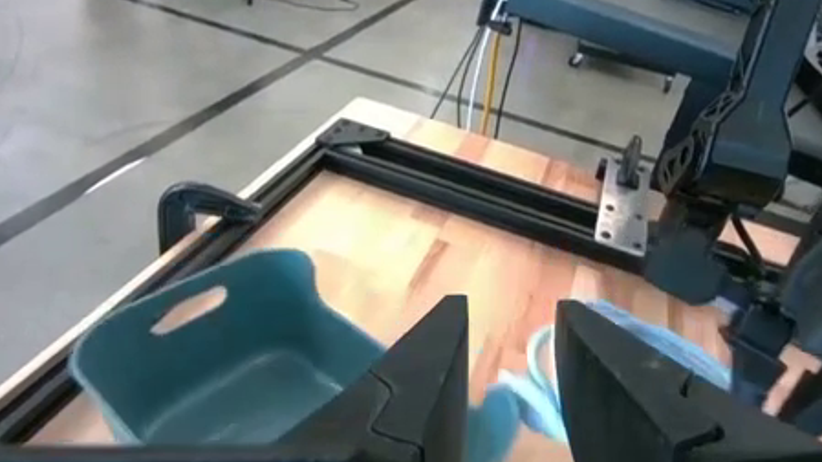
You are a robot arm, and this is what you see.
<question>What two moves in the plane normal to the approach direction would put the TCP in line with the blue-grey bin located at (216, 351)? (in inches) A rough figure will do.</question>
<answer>Correction is 6 inches left and 6 inches down.</answer>
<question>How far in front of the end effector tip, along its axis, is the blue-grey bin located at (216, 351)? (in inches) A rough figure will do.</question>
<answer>Something like 9 inches.</answer>
